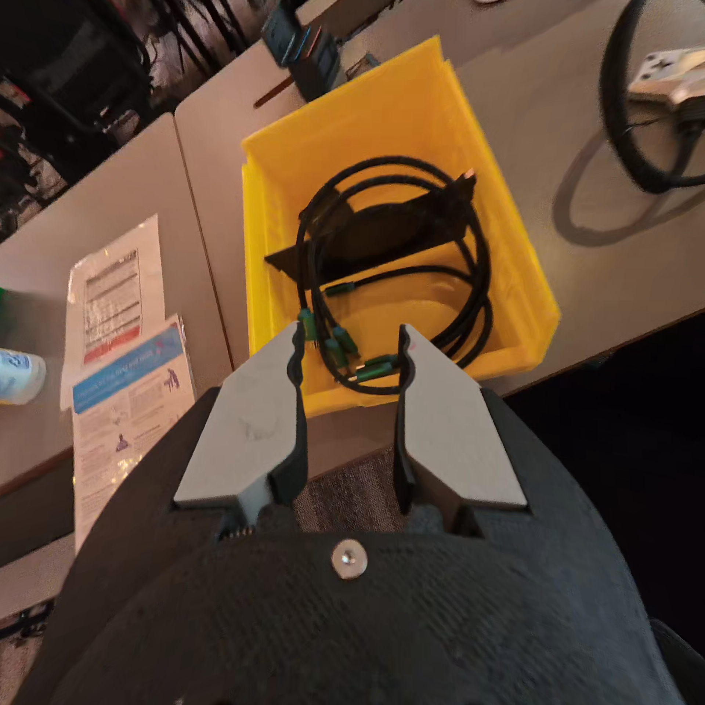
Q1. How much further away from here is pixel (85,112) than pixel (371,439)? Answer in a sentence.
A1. The depth gap between pixel (371,439) and the farther pixel (85,112) is 128.0 cm.

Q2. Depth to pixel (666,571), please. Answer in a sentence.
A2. Judging by eye, pixel (666,571) is 30.3 cm from the camera.

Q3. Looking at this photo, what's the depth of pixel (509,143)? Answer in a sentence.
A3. The distance between the lens and pixel (509,143) is 32.5 cm.

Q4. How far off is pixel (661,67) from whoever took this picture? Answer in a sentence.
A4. Pixel (661,67) appears at a camera distance of 27.4 cm.

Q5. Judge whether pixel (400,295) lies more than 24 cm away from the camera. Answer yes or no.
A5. Yes

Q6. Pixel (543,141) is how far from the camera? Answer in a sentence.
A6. The distance from the camera to pixel (543,141) is 31.2 cm.

